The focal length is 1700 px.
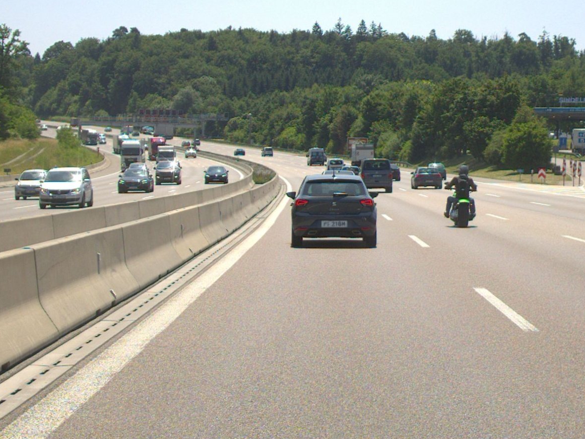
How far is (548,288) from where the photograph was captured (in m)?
23.3

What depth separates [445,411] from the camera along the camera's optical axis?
11264 millimetres

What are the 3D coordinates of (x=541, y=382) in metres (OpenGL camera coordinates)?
(1.87, -1.22, -12.75)

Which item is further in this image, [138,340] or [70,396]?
[138,340]

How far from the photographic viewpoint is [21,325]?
1366 centimetres

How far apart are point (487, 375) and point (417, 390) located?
1242 mm

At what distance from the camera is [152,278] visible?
2183cm

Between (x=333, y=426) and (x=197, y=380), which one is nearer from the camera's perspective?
(x=333, y=426)

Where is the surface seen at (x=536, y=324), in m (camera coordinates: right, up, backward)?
(2.54, -1.08, -17.64)

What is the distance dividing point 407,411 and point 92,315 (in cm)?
614

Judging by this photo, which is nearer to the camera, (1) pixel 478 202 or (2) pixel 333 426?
(2) pixel 333 426

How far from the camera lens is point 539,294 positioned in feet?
72.8

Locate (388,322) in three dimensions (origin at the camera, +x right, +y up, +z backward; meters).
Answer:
(1.03, -1.09, -18.17)

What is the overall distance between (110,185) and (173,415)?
60.5 metres

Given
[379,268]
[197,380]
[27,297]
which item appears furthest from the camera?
[379,268]

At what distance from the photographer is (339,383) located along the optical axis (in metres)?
12.7

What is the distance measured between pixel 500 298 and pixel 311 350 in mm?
6869

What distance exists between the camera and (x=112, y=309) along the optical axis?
58.8 ft

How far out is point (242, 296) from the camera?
21.8 m

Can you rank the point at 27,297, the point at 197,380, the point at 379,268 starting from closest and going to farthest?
the point at 197,380 < the point at 27,297 < the point at 379,268

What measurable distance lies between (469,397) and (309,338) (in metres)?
4.49

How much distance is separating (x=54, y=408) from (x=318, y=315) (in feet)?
25.6

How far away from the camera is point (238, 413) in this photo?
36.5 feet
